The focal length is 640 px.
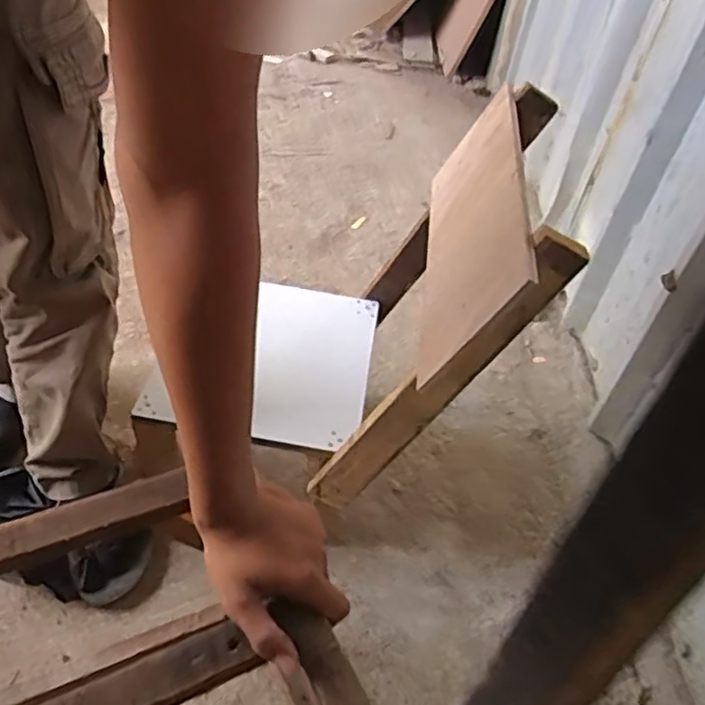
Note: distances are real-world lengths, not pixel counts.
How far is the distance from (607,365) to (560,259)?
0.63 meters

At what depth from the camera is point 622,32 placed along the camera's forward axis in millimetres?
1192

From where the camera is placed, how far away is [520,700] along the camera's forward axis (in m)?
0.18

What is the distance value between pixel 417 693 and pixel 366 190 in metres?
1.17

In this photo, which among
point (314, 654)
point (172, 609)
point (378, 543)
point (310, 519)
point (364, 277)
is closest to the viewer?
point (314, 654)

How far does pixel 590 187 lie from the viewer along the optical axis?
1.26 meters

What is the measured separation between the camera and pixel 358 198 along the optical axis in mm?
1584

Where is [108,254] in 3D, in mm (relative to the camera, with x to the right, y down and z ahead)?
(-260, -104, 673)

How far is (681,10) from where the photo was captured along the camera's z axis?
3.227 ft

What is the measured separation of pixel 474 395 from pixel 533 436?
0.391ft

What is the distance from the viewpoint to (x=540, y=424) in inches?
44.64

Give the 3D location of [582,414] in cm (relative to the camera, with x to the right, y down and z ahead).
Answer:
(39.5, 10.8, 112.7)

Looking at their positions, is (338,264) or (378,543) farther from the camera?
(338,264)

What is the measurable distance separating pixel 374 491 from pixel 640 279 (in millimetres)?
528

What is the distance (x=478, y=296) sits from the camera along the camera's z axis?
56.9cm

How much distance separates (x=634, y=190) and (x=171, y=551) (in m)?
0.90

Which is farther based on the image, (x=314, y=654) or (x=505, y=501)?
(x=505, y=501)

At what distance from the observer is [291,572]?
1.428 feet

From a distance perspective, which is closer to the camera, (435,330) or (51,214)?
(51,214)

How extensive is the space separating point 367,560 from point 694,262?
1.868 feet

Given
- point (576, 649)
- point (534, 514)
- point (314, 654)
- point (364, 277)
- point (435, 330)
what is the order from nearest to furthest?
point (576, 649) < point (314, 654) < point (435, 330) < point (534, 514) < point (364, 277)

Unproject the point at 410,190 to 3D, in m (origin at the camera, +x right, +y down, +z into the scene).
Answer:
(0.144, -0.407, 1.642)

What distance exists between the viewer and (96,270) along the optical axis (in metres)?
0.65
